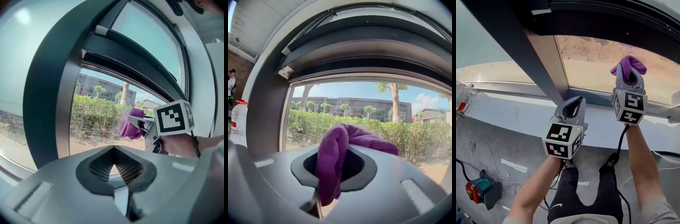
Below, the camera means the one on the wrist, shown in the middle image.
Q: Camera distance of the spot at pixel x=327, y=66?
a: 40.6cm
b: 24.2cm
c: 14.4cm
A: c
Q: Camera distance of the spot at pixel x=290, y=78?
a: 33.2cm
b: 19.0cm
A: b
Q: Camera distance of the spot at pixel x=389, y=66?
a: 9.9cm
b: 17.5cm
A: a
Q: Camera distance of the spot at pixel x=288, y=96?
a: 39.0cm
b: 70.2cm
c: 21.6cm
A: c
